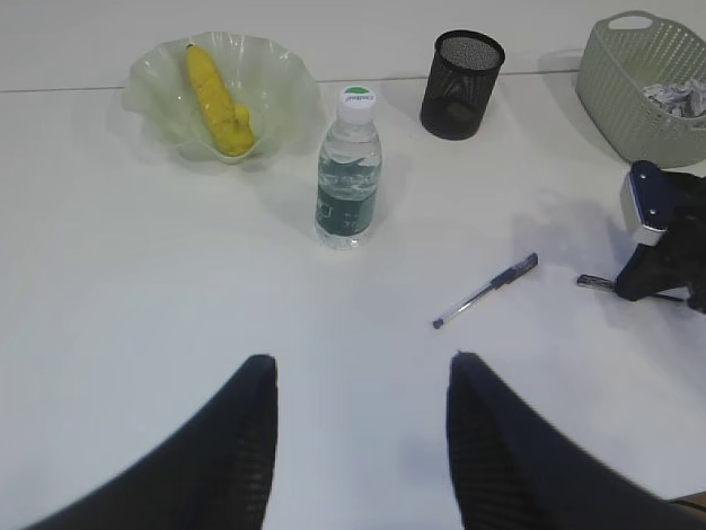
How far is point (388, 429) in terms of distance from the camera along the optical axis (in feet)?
1.570

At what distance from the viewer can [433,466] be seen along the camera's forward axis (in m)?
0.465

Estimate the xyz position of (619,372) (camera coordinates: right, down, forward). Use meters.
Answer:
(0.253, 0.102, 0.534)

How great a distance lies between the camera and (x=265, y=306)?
0.535m

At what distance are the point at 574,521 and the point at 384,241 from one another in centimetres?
53.6

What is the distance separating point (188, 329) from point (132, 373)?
5.9 cm

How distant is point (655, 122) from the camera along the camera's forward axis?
25.62 inches

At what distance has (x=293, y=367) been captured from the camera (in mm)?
502

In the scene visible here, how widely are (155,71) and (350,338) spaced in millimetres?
400

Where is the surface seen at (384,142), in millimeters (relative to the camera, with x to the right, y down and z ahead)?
(39, -153, 688)

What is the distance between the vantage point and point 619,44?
0.769m

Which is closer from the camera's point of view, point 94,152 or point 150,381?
point 150,381

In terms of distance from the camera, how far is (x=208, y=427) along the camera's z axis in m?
0.088

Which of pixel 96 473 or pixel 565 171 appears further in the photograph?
pixel 565 171

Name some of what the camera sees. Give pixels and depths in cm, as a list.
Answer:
- pale green ruffled plate [148, 90]: 63.9 cm
- sage-green basket [624, 90]: 67.9 cm
- speckled yellow banana [212, 95]: 64.2 cm

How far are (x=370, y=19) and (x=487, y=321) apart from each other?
0.535 m

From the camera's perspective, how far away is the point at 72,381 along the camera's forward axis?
1.556 feet

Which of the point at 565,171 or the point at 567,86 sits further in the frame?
the point at 567,86
